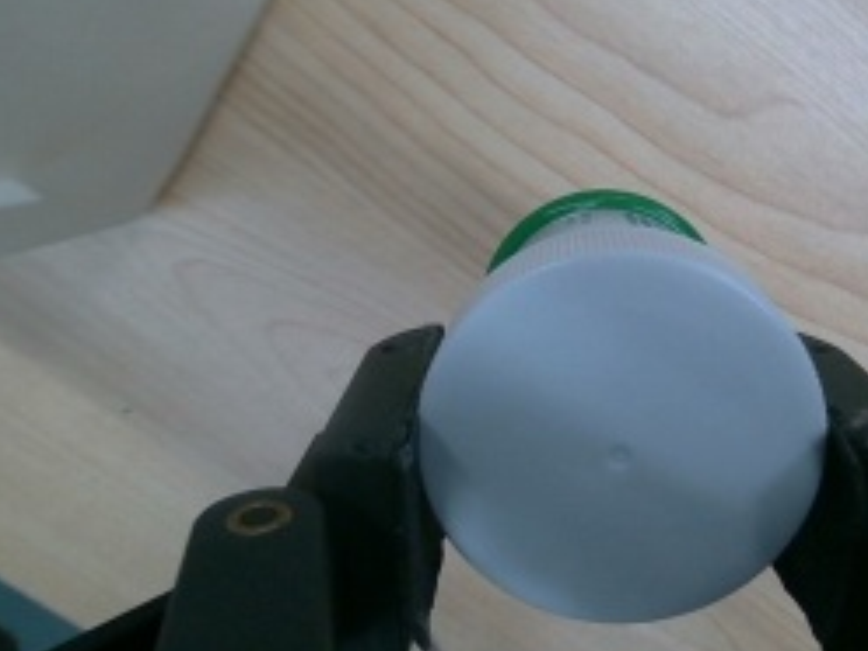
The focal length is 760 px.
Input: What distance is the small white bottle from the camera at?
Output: 0.081m.
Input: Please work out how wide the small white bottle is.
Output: 0.044m.
